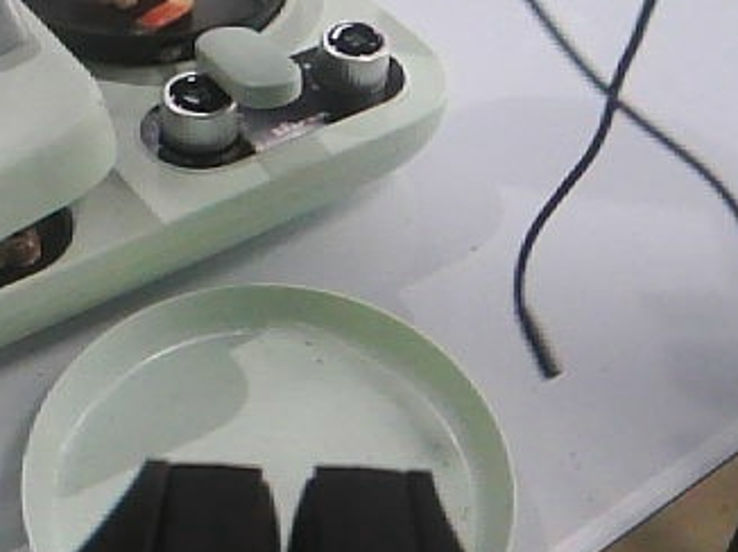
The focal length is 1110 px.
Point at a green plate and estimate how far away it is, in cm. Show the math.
Pixel: (279, 378)
Opposite edges: (33, 431), (499, 433)
Size in the image = sqrt((499 - 33)^2 + (433 - 431)^2) = 466 px
Physical size: about 18.2 cm
Depth = focal length * physical size / size in the image = 1110 * 18.2 / 466 = 43.4 cm
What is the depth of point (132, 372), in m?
0.463
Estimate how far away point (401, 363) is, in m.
0.472
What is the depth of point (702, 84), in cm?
63.4
